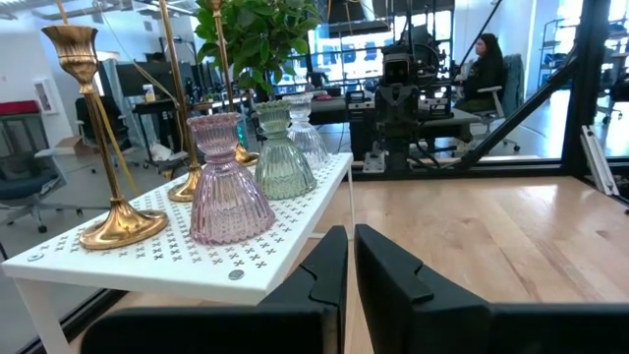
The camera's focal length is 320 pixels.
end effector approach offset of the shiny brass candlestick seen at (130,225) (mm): 129
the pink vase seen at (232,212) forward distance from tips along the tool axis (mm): 115
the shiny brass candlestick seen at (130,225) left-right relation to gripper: left
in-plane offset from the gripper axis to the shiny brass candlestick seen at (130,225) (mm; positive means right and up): [-160, -65]
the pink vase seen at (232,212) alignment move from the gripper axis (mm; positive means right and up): [-73, -47]
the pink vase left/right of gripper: left
